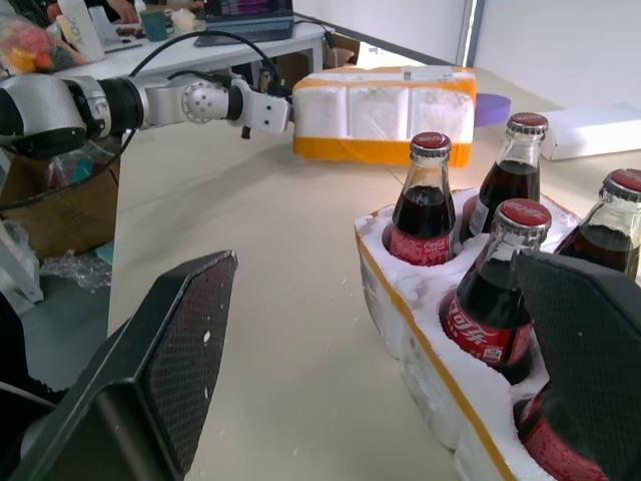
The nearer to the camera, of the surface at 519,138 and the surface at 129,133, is the surface at 519,138.
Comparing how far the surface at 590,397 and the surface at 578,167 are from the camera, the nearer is the surface at 590,397.
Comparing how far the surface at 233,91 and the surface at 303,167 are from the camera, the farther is the surface at 303,167.
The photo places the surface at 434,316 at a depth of 262 mm.
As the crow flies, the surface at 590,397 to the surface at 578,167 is 582 mm.
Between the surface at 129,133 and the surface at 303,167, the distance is 242 mm.
